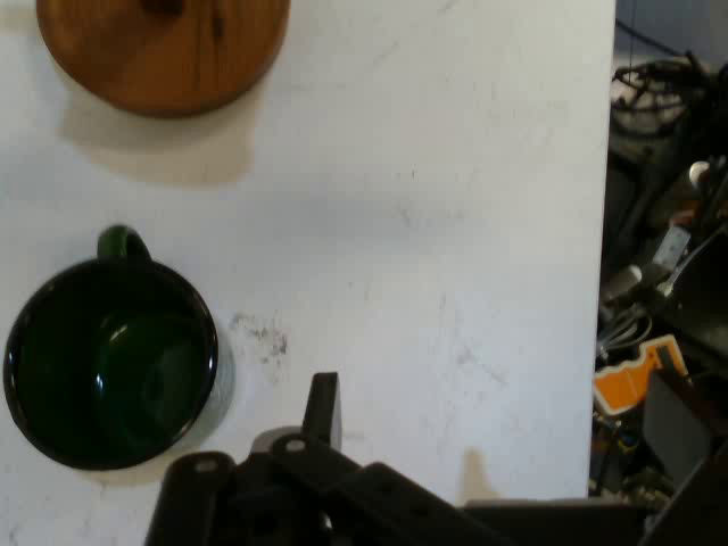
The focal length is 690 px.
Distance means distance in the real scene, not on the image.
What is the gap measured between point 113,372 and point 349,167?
0.553ft

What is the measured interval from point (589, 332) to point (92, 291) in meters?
0.250

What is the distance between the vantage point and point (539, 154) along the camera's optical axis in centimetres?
39.0

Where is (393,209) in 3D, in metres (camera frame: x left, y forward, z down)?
(-0.016, 0.384, -0.035)

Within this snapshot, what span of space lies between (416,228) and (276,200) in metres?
0.080

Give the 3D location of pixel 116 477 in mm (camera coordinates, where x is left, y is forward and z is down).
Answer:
(126, 354, 105)

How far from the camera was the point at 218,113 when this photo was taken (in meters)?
0.399

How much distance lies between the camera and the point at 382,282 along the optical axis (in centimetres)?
37.5

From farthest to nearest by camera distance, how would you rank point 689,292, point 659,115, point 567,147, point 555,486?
1. point 659,115
2. point 689,292
3. point 567,147
4. point 555,486

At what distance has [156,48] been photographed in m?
0.389

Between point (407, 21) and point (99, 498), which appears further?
point (407, 21)

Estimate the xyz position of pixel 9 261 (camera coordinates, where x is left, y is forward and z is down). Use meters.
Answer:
(0.195, 0.381, -0.006)

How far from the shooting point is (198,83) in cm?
38.6

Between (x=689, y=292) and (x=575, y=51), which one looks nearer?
(x=575, y=51)

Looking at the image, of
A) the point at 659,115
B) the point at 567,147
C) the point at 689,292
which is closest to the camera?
the point at 567,147

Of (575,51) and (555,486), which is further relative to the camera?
(575,51)

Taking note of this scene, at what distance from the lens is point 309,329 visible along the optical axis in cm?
37.0

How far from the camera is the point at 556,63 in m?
0.403

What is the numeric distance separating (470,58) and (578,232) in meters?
0.120

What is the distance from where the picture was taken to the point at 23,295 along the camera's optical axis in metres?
0.376

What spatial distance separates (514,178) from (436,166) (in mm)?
44

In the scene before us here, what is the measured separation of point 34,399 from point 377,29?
0.273 meters

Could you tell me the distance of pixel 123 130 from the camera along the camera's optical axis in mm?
399
